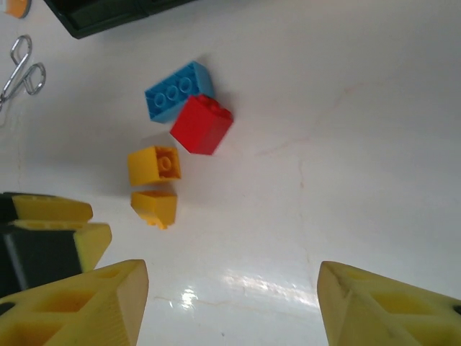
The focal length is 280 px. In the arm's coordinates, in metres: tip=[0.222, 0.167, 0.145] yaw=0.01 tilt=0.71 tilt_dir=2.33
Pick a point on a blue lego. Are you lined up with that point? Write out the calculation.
Blue lego: at (167, 97)
Spot straight below the gripper: (323, 223)
Offset right in the image ≈ -0.134 m
Offset up in the image ≈ 0.107 m
Image right, in the arm's axes = (cos(yaw), sin(yaw)) = (cos(0.01), sin(0.01)) = (1.000, 0.010)
Image up, in the arm's axes = (-sin(yaw), cos(yaw)) = (-0.010, 1.000)
Move = offset right × image right + offset up × image up = -0.134 × (1.000, 0.010) + 0.107 × (-0.010, 1.000) = (-0.135, 0.106) m
Goal = tip + move = (0.222, 0.167) + (-0.135, 0.106) = (0.087, 0.273) m
Distance to move = √((-0.135)² + 0.106²) = 0.172 m
Lined up (within 0.02 m)? 0.172 ≥ 0.02, so no
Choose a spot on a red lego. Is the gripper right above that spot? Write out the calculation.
Red lego: at (202, 124)
Spot straight below the gripper: (323, 223)
Offset right in the image ≈ -0.087 m
Offset up in the image ≈ 0.076 m
Image right, in the arm's axes = (cos(yaw), sin(yaw)) = (cos(0.01), sin(0.01)) = (1.000, 0.010)
Image up, in the arm's axes = (-sin(yaw), cos(yaw)) = (-0.010, 1.000)
Move = offset right × image right + offset up × image up = -0.087 × (1.000, 0.010) + 0.076 × (-0.010, 1.000) = (-0.088, 0.075) m
Goal = tip + move = (0.222, 0.167) + (-0.088, 0.075) = (0.134, 0.242) m
Distance to move = √((-0.088)² + 0.075²) = 0.116 m
Lined up (within 0.02 m)? 0.116 ≥ 0.02, so no
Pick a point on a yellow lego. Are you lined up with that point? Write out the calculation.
Yellow lego: at (154, 163)
Spot straight below the gripper: (323, 223)
Offset right in the image ≈ -0.141 m
Offset up in the image ≈ 0.045 m
Image right, in the arm's axes = (cos(yaw), sin(yaw)) = (cos(0.01), sin(0.01)) = (1.000, 0.010)
Image up, in the arm's axes = (-sin(yaw), cos(yaw)) = (-0.010, 1.000)
Move = offset right × image right + offset up × image up = -0.141 × (1.000, 0.010) + 0.045 × (-0.010, 1.000) = (-0.141, 0.044) m
Goal = tip + move = (0.222, 0.167) + (-0.141, 0.044) = (0.081, 0.211) m
Distance to move = √((-0.141)² + 0.044²) = 0.148 m
Lined up (within 0.02 m)? 0.148 ≥ 0.02, so no
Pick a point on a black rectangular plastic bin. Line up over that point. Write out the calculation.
Black rectangular plastic bin: at (85, 18)
Spot straight below the gripper: (323, 223)
Offset right in the image ≈ -0.239 m
Offset up in the image ≈ 0.205 m
Image right, in the arm's axes = (cos(yaw), sin(yaw)) = (cos(0.01), sin(0.01)) = (1.000, 0.010)
Image up, in the arm's axes = (-sin(yaw), cos(yaw)) = (-0.010, 1.000)
Move = offset right × image right + offset up × image up = -0.239 × (1.000, 0.010) + 0.205 × (-0.010, 1.000) = (-0.241, 0.203) m
Goal = tip + move = (0.222, 0.167) + (-0.241, 0.203) = (-0.019, 0.370) m
Distance to move = √((-0.241)² + 0.203²) = 0.315 m
Lined up before moving (within 0.02 m)? 0.315 ≥ 0.02, so no
